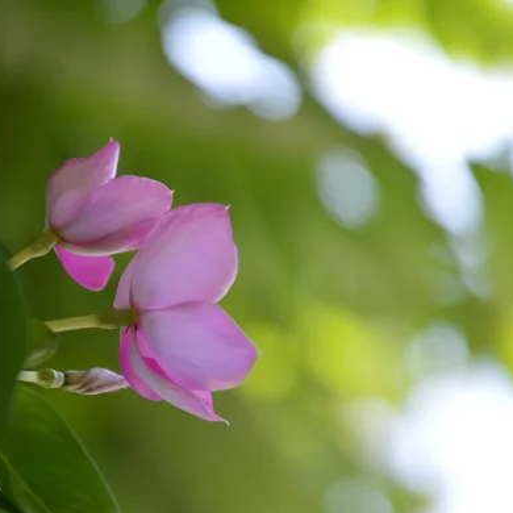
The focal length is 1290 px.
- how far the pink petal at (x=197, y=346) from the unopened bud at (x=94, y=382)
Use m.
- approximately 0.02 metres
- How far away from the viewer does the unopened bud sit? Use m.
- approximately 0.25 metres
